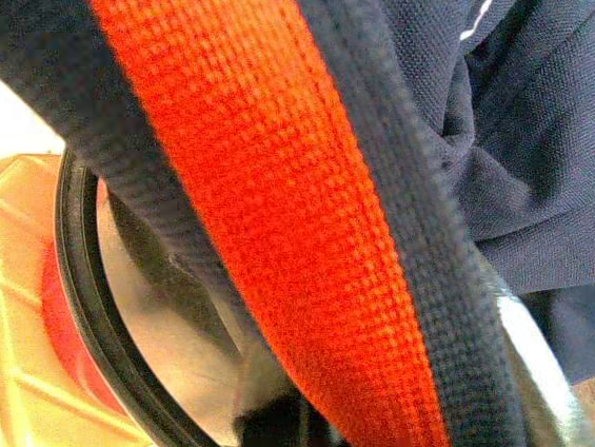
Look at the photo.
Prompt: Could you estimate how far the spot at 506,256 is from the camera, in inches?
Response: 4.3

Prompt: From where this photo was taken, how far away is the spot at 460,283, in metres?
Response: 0.052

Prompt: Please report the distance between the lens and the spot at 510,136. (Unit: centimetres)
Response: 10.5

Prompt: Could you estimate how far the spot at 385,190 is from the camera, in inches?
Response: 2.0

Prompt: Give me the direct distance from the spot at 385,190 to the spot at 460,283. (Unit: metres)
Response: 0.015

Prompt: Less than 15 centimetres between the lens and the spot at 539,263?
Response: Yes.

